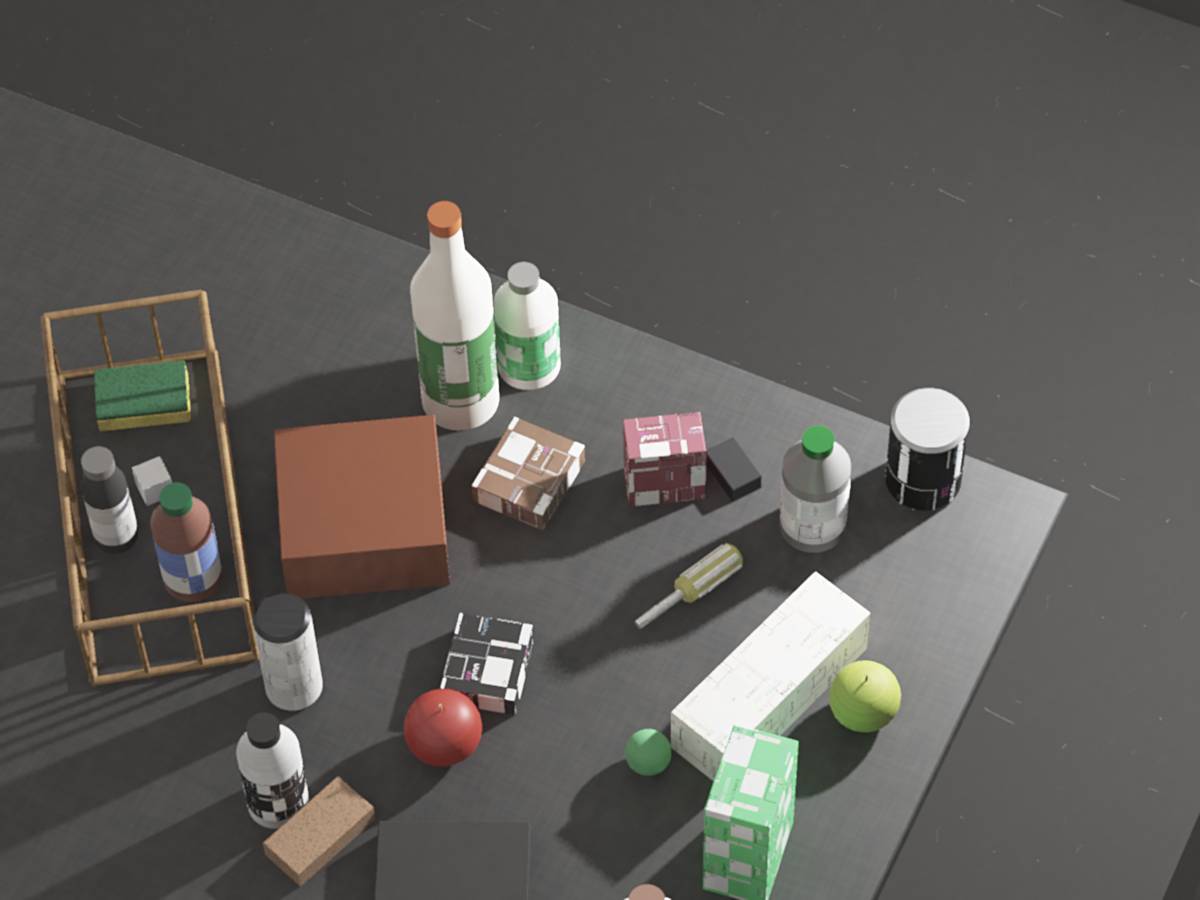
The bottle seen at [814, 492] sits 3.26 meters from the camera.
In the real scene, the bottle seen at [814, 492] and the sponge seen at [141, 395] are separated by 0.68 meters, point to point.
Going straight from the box seen at [361, 507] to the surface at [429, 832] covers 0.33 meters.
The distance from the surface at [470, 380] to the surface at [466, 893] is 0.52 meters.
The box seen at [361, 507] appears at a camera distance of 3.29 meters.
